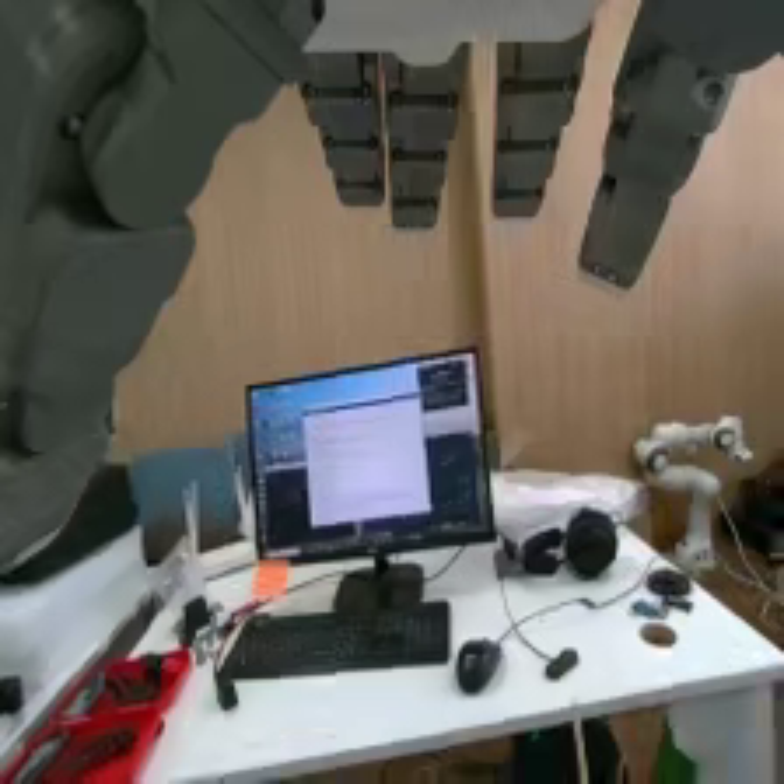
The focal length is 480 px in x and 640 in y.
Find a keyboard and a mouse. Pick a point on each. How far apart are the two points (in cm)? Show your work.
Keyboard: at (418, 635), depth ≈ 91.9 cm
Mouse: at (477, 659), depth ≈ 79.3 cm
Difference across the image ≈ 9.5 cm
Depth difference = 91.9 - 79.3 = 12.6 cm
Distance = sqrt(difference across the image^2 + depth difference^2) = sqrt(9.5^2 + 12.6^2) = 15.8 cm
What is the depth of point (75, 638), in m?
1.04
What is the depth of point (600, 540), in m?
1.02
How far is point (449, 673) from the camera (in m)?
0.83
